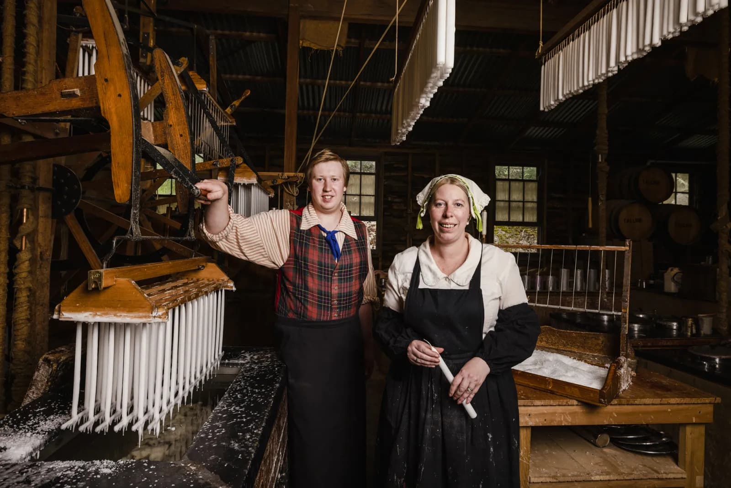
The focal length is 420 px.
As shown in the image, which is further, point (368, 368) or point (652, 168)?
point (652, 168)

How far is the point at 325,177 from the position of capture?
228 cm

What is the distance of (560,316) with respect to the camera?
4461 millimetres

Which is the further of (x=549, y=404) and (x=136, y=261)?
(x=136, y=261)

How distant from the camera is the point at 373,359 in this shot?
8.42 feet

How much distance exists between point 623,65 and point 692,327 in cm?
301

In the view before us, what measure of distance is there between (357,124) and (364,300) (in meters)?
7.43

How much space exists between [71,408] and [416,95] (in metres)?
2.15

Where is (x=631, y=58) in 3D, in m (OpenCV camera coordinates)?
(1.52, -1.05, 2.41)

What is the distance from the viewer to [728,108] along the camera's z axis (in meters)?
4.57

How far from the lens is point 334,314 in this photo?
2.27 metres

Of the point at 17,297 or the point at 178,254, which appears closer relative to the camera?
the point at 17,297

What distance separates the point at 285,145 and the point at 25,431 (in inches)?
147

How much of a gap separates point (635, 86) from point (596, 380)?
7.54m

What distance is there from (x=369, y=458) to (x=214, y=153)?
2.83 metres

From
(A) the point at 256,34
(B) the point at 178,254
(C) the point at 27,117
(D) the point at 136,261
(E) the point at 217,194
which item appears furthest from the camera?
(A) the point at 256,34

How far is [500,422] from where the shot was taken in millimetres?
1908

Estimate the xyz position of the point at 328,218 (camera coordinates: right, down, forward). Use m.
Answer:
(-0.20, -0.14, 2.35)

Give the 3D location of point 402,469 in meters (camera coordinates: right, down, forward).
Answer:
(0.17, 1.01, 1.90)

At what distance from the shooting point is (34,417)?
4.38 feet

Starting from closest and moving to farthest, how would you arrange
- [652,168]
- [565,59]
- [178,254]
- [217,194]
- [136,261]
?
1. [217,194]
2. [565,59]
3. [136,261]
4. [178,254]
5. [652,168]

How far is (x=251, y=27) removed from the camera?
6.46 meters

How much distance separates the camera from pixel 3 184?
88.5 inches
